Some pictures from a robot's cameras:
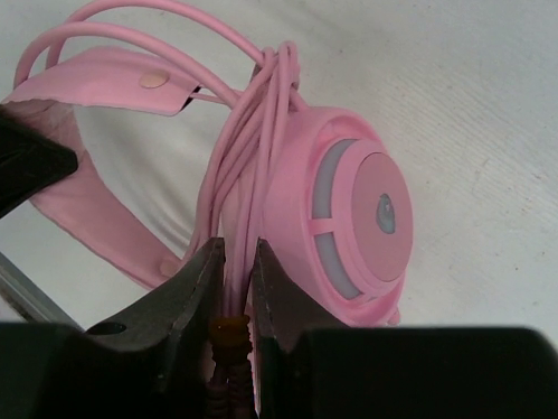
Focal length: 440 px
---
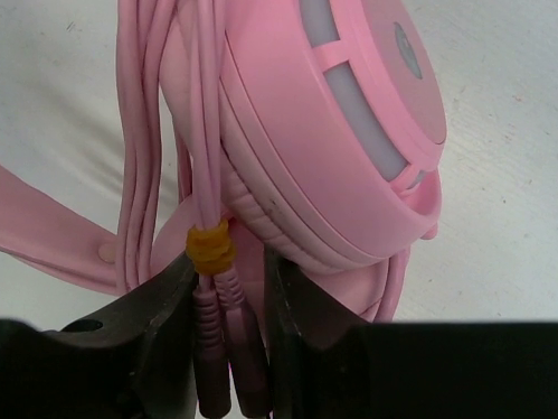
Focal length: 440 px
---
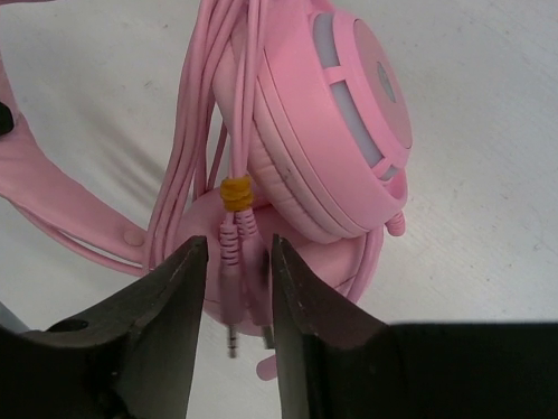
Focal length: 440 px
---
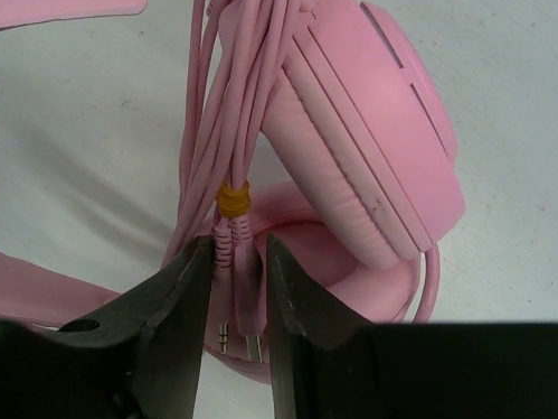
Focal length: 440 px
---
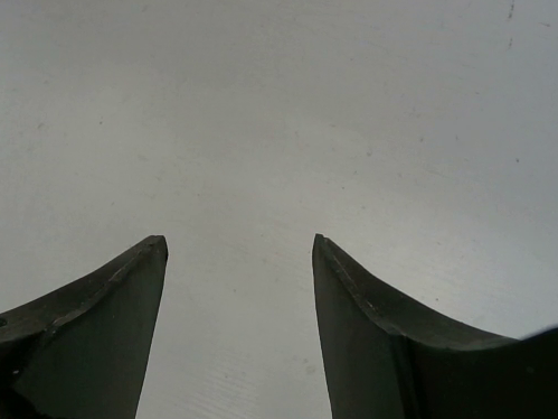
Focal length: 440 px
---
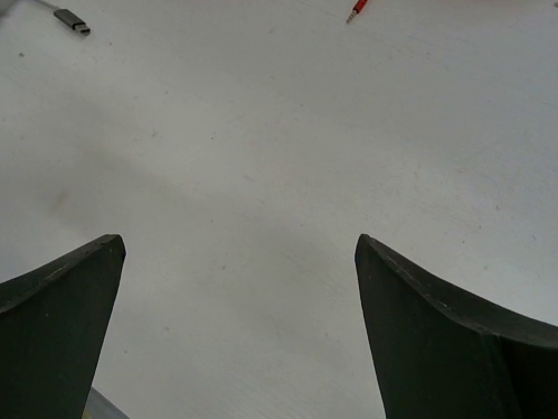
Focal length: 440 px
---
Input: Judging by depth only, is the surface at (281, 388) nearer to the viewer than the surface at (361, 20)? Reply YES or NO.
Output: YES
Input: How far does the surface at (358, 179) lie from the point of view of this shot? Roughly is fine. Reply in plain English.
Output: That's 36 centimetres.
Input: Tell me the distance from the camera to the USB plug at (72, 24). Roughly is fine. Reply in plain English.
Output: 44 centimetres, roughly.
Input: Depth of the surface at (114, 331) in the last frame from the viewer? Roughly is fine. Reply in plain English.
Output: I'd estimate 35 centimetres.
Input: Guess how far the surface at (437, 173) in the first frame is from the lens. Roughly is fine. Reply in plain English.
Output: Depth: 28 centimetres.
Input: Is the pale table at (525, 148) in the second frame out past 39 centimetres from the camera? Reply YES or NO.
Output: NO
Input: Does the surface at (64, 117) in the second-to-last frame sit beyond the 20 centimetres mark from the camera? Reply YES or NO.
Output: YES
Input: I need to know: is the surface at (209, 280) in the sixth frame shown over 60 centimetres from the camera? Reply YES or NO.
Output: NO
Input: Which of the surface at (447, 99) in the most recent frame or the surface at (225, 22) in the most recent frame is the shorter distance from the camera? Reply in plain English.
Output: Pretty sure it's the surface at (447, 99) in the most recent frame.
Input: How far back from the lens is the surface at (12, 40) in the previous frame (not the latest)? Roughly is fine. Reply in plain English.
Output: That's 41 centimetres.
